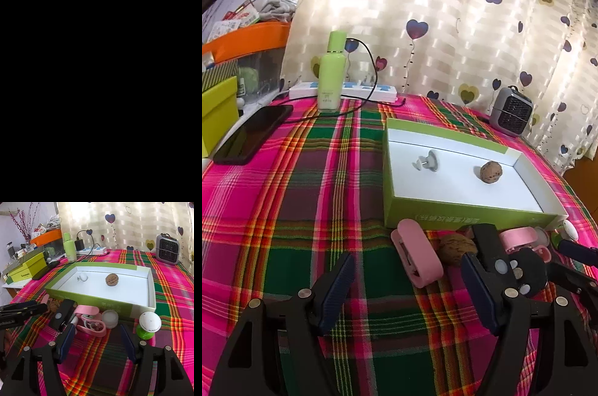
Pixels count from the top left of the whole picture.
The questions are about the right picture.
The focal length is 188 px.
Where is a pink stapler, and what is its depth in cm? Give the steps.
Position in the image: (419, 256)
Edges: (400, 221), (431, 283)
Size in the image = √((431 − 400)² + (283 − 221)²) = 69 px
Real size ≈ 4.8 cm
Distance = focal length × real size / size in the image = 188 × 4.8 / 69 = 13.1 cm
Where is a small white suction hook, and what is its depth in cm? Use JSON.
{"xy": [426, 161], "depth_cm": 22.6}
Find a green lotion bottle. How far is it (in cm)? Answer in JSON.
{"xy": [331, 70], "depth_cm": 22.7}
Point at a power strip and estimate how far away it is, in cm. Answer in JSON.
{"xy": [346, 90], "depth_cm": 33.7}
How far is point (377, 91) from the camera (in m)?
0.355
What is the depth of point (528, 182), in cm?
26.3
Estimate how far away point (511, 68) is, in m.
0.454
